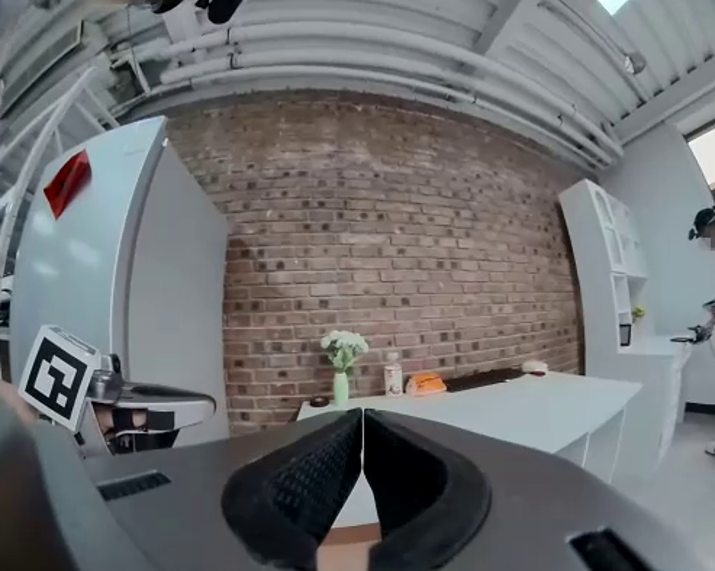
What's the 3D distance pixel (x=161, y=323) to pixel (x=479, y=264) (cm)? Return JSON.
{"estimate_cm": 131.6}
nearer the camera? pixel (x=464, y=396) or pixel (x=396, y=318)
Return JSON.
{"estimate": "pixel (x=464, y=396)"}
Tell me the distance from the viewpoint to pixel (x=498, y=418). Report lengths in cm. Return JSON.
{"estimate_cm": 51.0}
What's the additional depth of pixel (x=537, y=145) compared with pixel (x=206, y=258) (cm)? Return JSON.
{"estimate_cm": 75.3}
I need to know: is pixel (x=161, y=323) nearer the camera than pixel (x=479, y=264) is? Return JSON.
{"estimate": true}
